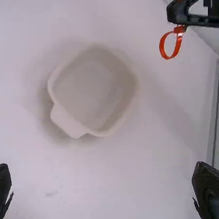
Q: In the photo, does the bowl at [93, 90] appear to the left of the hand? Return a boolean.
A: true
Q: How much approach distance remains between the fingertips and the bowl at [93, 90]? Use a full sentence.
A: The remaining forward travel before the fingers are even with the bowl at [93, 90] is 28cm.
